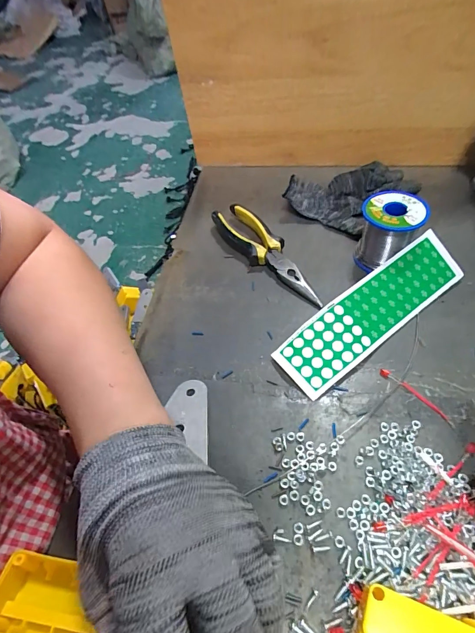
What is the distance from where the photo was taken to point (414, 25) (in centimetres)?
40.7

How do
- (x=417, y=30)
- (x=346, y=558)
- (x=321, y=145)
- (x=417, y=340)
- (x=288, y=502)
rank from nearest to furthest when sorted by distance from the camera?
(x=346, y=558) < (x=288, y=502) < (x=417, y=340) < (x=417, y=30) < (x=321, y=145)

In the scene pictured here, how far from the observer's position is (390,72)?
44.8cm

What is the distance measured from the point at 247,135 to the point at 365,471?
1.606 ft

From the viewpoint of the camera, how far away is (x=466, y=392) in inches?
11.04

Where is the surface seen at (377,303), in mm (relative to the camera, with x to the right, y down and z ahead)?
(142, -12, 336)

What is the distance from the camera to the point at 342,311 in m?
0.327

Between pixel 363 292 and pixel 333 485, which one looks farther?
pixel 363 292

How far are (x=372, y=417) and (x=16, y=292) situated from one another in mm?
293

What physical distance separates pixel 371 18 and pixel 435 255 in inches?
11.55

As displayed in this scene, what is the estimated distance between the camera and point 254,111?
19.79 inches

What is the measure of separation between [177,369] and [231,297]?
0.343ft

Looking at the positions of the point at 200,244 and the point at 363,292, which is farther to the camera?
the point at 200,244

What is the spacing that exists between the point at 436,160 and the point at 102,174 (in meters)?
2.514

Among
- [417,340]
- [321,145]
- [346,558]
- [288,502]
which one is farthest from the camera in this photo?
[321,145]

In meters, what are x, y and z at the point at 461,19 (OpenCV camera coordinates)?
(0.254, -0.332, 0.397)

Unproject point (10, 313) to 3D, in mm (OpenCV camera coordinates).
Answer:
(-165, 0, 263)

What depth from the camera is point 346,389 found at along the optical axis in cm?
29.6

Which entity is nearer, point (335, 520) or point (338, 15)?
point (335, 520)

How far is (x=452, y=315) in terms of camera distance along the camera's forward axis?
0.337 meters

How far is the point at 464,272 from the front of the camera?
0.365m

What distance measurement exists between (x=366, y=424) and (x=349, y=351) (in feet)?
0.222

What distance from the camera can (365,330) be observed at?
0.321 metres
